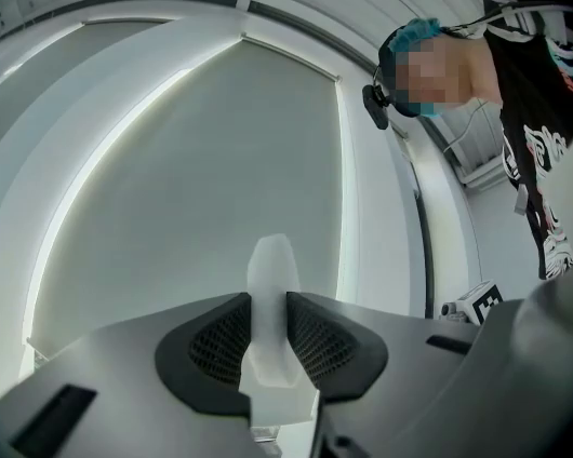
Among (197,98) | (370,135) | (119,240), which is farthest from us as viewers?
(370,135)

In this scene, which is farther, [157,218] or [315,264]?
[315,264]

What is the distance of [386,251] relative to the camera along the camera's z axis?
42.4 cm

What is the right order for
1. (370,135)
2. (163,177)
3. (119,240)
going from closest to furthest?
(119,240) < (163,177) < (370,135)

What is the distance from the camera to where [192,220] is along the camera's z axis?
357 millimetres

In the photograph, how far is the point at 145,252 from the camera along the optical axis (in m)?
0.29

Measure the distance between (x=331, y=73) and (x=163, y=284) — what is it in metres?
1.60

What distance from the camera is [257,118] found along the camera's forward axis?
1.736 feet

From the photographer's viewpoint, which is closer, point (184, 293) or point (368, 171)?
point (184, 293)

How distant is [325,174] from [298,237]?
0.29 meters

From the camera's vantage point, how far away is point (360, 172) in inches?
23.32

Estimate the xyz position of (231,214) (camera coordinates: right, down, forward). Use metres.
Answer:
(-0.141, -0.037, 0.404)

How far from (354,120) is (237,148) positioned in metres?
0.64

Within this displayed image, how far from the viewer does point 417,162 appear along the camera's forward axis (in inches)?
47.35

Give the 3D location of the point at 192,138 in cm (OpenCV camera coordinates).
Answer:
(-27.8, -27.1, 39.9)

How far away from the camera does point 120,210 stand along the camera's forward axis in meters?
0.28

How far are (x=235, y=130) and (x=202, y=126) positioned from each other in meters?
0.11

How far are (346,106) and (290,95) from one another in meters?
0.38

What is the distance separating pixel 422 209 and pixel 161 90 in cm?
175.3

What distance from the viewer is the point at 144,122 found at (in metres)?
0.33

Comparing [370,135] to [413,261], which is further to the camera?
[370,135]

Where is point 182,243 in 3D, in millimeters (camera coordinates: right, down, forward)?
(-241, 37, 334)

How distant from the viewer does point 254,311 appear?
3.83 inches
